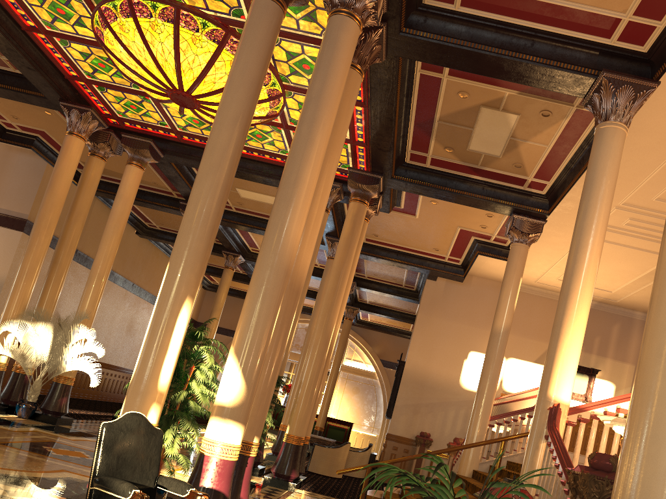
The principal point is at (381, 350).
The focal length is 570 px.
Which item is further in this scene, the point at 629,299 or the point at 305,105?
the point at 629,299

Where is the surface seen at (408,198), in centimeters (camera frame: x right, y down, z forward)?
(61, -320, 1193)

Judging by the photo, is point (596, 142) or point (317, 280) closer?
point (596, 142)

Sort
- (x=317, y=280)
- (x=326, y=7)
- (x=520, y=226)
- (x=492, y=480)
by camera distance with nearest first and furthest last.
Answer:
(x=326, y=7) < (x=492, y=480) < (x=520, y=226) < (x=317, y=280)

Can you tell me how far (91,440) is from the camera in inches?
389

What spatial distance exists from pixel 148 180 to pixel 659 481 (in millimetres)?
15526

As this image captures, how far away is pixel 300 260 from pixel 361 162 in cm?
522

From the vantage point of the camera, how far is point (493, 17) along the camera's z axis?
6423mm

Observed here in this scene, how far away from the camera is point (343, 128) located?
21.5ft

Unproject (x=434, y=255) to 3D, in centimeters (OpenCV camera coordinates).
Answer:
(148, -254, 1516)

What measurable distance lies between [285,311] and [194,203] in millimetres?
1452

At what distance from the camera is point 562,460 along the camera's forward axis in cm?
519

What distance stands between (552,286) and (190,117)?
10.1 m

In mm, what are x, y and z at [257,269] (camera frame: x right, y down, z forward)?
(-1155, -767, 5407)

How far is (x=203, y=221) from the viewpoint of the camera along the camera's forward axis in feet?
17.9

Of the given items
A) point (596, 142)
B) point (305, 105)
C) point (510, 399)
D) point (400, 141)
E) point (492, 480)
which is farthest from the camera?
point (510, 399)

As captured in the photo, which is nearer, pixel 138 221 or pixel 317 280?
pixel 138 221

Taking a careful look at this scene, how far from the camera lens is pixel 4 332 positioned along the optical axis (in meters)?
10.2

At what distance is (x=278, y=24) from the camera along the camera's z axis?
587 centimetres

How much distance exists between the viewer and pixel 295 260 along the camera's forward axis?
20.5 feet

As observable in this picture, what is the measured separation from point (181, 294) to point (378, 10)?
3.59m

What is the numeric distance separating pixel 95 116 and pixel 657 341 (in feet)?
38.7

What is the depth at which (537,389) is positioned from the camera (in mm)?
11435
